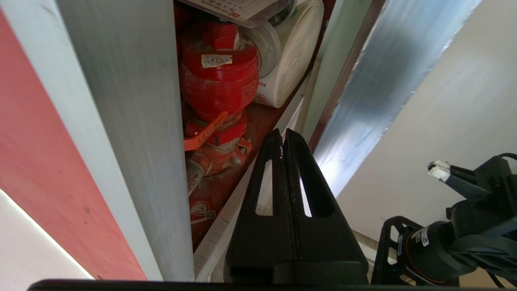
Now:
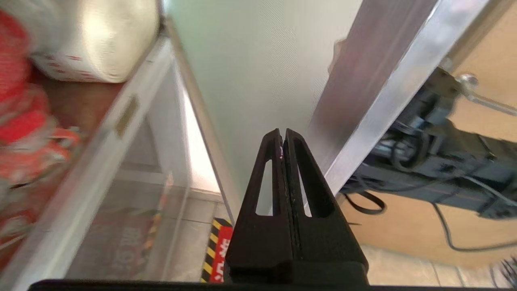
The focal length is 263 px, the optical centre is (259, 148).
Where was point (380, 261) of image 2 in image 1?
out of view
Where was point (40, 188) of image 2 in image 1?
[215, 183]
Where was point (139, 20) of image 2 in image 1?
[301, 59]
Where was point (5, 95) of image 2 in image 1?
[239, 109]
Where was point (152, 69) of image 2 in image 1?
[296, 100]
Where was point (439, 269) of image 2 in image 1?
out of view
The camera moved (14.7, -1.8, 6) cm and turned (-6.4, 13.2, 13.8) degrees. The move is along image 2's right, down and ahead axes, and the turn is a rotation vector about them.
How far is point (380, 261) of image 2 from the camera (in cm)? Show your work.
Match in image 1: out of view, so can't triangulate
Depth by eye ≈ 128.0 cm
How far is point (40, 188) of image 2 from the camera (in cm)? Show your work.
Match in image 1: (215, 183)
Lens distortion: small
With the camera's turn undone = (215, 183) rotated by (6.4, -13.2, -13.8) degrees = (157, 172)
Disparity in x = 157 − 40 = 117 px
Pixels from centre = 157 − 259 = -102 px
Depth = (focal length × move right − pixels from centre × move ahead) / disparity = (263 × 14.7 − (-102) × 6) / 117 = (3866.1 − (-612)) / 117 = 4478.1 / 117 = 38.3 cm
